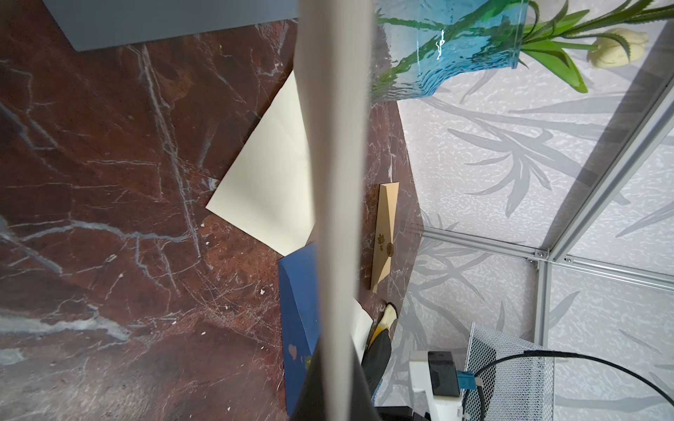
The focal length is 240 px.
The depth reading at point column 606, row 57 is twenty-five centimetres.
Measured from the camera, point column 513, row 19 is twenty-two centimetres away.
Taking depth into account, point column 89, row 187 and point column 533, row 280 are one hundred one centimetres apart.
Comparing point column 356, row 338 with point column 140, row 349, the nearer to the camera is point column 140, row 349.
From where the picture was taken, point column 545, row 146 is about forty-nine centimetres away.
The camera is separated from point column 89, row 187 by fourteen centimetres.
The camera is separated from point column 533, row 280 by seventy-five centimetres.
